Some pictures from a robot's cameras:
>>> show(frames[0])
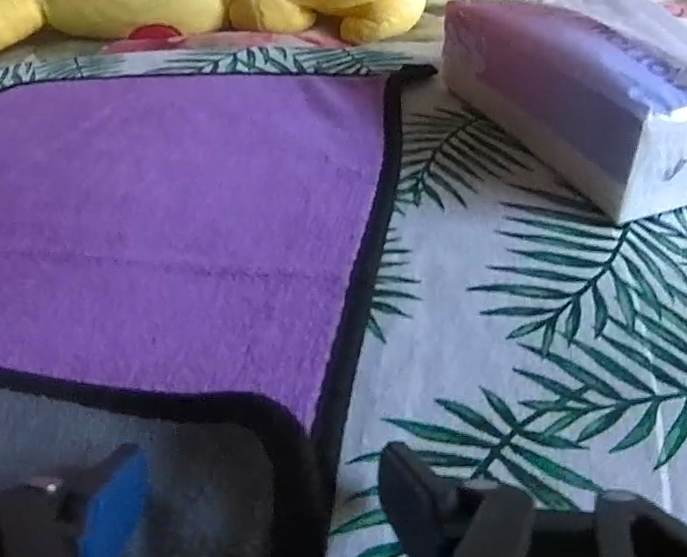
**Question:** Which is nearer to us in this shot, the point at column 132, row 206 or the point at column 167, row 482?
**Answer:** the point at column 167, row 482

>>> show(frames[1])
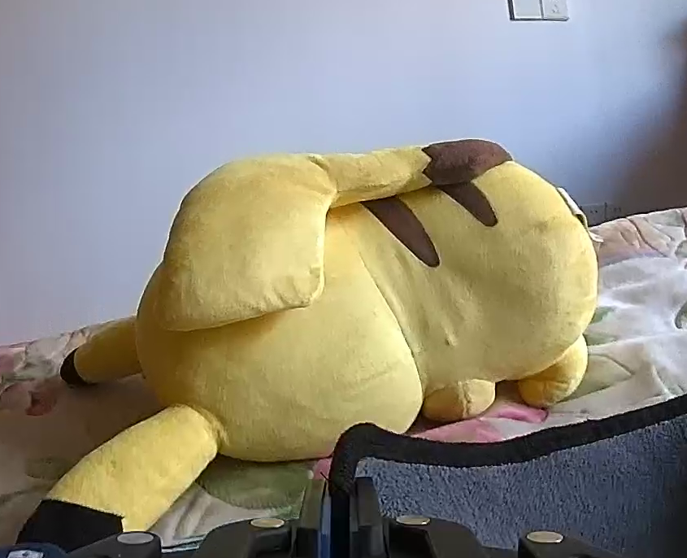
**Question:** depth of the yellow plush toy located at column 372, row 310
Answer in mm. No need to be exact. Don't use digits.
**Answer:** four hundred twenty-eight millimetres

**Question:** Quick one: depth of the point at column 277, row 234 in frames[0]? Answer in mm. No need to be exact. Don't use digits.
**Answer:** two hundred forty millimetres

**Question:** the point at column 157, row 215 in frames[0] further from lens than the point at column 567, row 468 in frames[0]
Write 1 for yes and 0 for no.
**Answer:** 1

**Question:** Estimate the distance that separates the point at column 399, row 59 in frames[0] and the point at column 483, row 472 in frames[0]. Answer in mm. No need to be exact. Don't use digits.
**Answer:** two hundred ninety-four millimetres

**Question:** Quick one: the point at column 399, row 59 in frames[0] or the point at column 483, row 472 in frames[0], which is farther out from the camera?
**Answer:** the point at column 399, row 59 in frames[0]

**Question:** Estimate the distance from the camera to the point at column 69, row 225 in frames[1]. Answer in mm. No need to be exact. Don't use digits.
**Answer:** one thousand three hundred forty-seven millimetres

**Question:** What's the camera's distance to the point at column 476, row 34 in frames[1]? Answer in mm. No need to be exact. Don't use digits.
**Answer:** one thousand three hundred seventy millimetres

